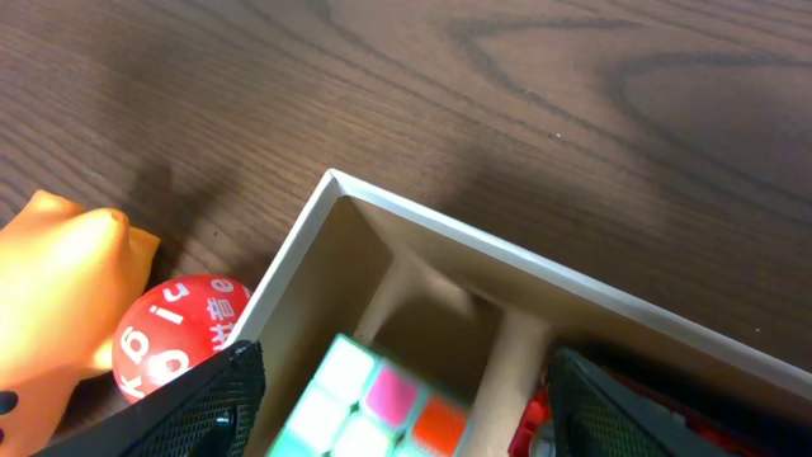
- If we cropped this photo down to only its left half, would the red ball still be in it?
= yes
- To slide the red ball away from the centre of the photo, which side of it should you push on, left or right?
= right
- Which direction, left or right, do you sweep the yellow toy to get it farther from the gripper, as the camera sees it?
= left
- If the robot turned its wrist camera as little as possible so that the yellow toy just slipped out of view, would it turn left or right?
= right
